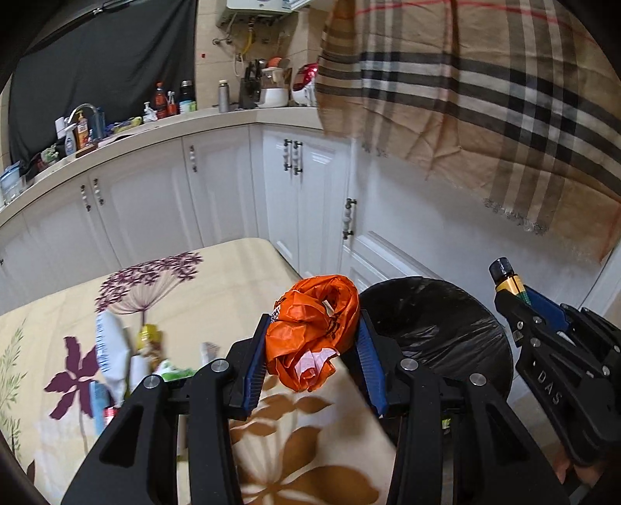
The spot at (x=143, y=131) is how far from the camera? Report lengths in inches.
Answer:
around 24.5 inches
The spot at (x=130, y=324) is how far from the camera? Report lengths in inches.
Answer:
around 7.8 inches
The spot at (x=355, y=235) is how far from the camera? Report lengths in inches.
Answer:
around 25.0 inches
